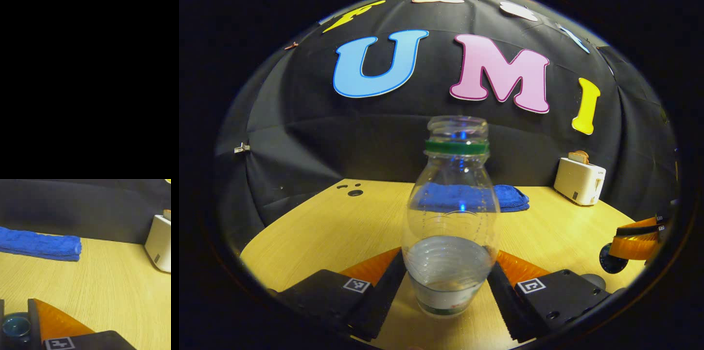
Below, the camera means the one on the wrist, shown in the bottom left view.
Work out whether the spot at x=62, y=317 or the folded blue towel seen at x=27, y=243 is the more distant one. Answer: That would be the folded blue towel seen at x=27, y=243.
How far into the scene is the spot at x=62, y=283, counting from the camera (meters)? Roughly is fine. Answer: It's roughly 0.35 m from the lens.
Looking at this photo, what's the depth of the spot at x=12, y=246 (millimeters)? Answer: 431 mm.
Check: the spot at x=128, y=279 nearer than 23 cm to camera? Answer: no
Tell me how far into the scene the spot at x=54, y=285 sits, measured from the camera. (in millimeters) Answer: 342 mm.
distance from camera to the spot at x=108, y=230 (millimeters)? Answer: The camera is 596 mm from the spot at x=108, y=230.
